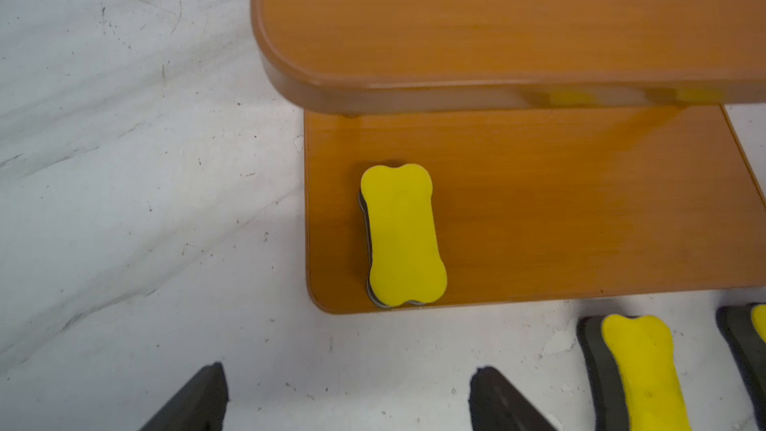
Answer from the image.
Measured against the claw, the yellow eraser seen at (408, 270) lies right.
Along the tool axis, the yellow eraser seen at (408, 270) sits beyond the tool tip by 7.3cm.
